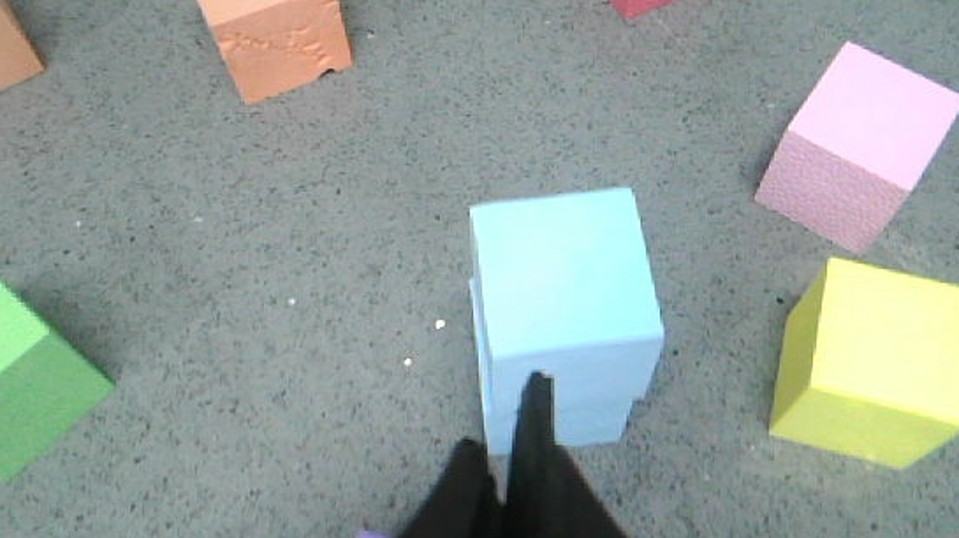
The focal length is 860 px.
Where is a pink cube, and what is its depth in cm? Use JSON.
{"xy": [859, 145], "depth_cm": 38.2}
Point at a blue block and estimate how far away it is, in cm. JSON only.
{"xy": [562, 285], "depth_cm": 28.5}
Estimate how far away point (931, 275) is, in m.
0.422
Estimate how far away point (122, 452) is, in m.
0.383
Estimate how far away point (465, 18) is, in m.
0.494
